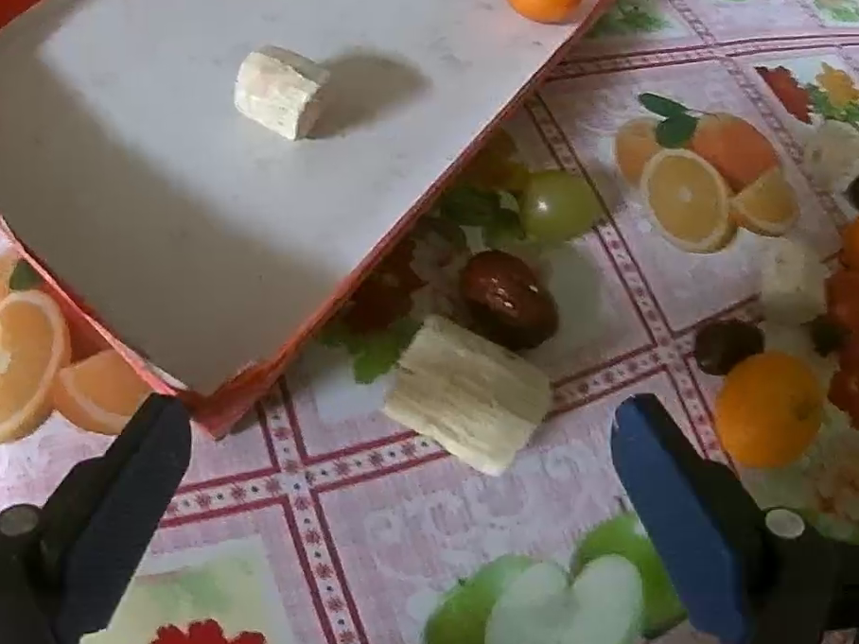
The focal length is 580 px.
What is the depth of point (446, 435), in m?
0.135
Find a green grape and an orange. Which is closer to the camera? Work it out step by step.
Green grape: at (558, 204), depth ~ 17.4 cm
Orange: at (768, 409), depth ~ 13.6 cm
Depths: 13.6 < 17.4
Answer: orange
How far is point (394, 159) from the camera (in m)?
0.188
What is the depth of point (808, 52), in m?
0.265
